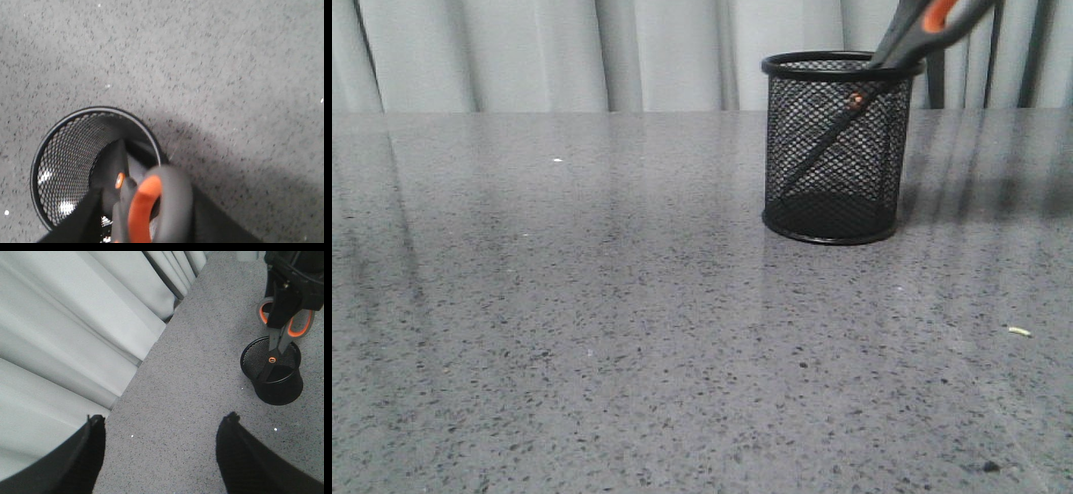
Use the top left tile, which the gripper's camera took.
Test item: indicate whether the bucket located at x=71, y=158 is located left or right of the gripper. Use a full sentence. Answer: Relative to the gripper, the bucket located at x=71, y=158 is on the left.
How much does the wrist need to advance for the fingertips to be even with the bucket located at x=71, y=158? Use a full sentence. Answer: In the gripper's forward direction, the gap from the tips to the bucket located at x=71, y=158 measures 3.9in.
